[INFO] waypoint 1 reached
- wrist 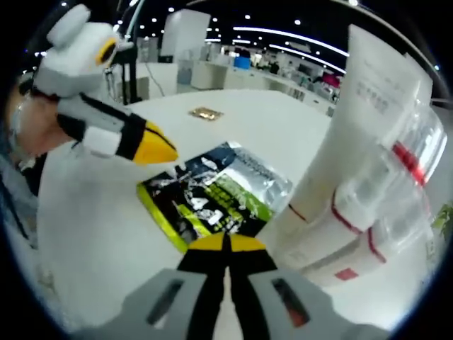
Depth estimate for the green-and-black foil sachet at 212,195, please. 6.0 inches.
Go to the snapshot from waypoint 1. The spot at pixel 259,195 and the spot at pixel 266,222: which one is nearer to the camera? The spot at pixel 266,222.
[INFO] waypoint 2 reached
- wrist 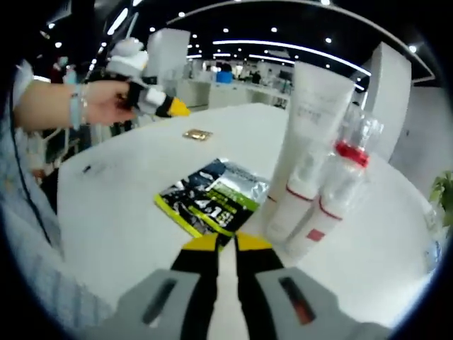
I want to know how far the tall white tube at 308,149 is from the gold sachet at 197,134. 12.9 inches.
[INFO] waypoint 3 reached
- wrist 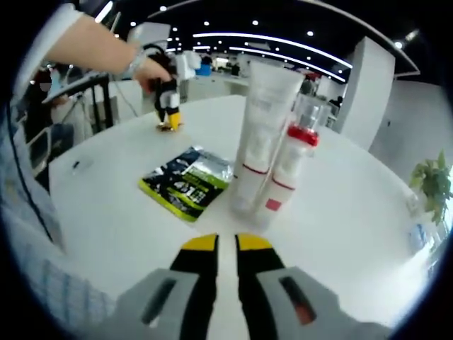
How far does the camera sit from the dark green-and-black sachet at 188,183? 9.0 inches.
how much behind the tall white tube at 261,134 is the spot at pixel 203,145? 7.8 inches.
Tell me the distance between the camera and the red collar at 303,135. 5.6 inches.
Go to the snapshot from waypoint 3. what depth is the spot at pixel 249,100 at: 6.0 inches.
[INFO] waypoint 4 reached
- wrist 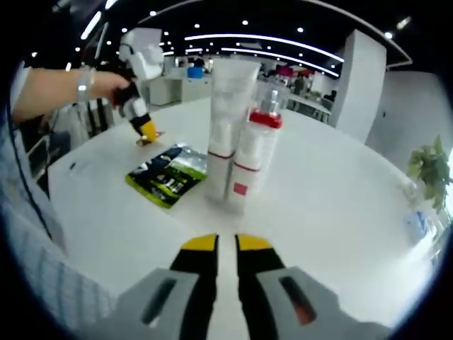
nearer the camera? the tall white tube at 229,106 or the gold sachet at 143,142 The tall white tube.
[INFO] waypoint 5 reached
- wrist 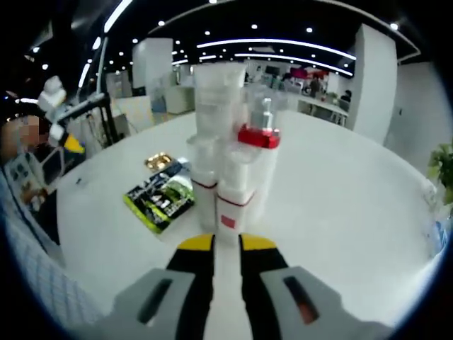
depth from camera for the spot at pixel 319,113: 95.6 inches.
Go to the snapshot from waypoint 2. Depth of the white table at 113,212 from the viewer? 6.2 inches.
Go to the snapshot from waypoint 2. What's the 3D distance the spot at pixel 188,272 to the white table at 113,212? 6.7 inches.
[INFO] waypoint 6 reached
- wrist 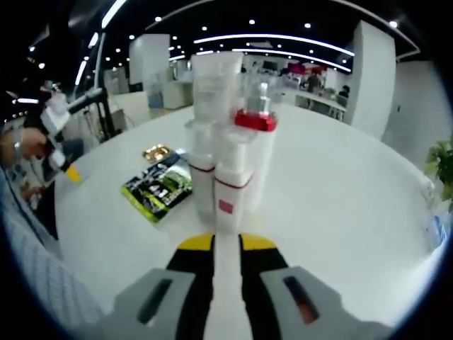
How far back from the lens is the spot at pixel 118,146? 13.7 inches.
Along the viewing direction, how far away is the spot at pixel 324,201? 8.3 inches.
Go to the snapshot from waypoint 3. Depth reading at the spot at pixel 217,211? 8.0 inches.
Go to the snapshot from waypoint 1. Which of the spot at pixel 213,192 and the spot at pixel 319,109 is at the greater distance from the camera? The spot at pixel 319,109.
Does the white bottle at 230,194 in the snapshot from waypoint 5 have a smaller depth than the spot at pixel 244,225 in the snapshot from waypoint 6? Yes.
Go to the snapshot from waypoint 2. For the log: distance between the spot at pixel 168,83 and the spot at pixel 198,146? 158.8 inches.
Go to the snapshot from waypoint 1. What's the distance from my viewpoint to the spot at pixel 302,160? 9.6 inches.
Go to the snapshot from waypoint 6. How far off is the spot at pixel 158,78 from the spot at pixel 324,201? 174.1 inches.
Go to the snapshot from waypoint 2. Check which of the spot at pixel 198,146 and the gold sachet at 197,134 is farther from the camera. The gold sachet at 197,134.
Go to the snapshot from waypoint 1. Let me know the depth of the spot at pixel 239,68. 92.4 inches.
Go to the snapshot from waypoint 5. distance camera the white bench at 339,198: 9.0 inches.
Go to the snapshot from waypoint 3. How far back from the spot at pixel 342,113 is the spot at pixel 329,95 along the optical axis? 67.4 inches.
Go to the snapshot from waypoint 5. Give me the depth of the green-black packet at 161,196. 8.9 inches.
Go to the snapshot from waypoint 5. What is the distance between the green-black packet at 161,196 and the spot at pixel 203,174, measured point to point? 5.3 inches.
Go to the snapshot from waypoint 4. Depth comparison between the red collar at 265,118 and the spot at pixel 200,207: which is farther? The spot at pixel 200,207.
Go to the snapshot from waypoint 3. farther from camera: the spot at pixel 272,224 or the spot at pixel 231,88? The spot at pixel 231,88.
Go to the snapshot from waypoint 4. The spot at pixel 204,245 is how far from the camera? 3.6 inches.
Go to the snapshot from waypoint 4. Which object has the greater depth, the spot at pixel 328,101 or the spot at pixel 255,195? The spot at pixel 328,101.
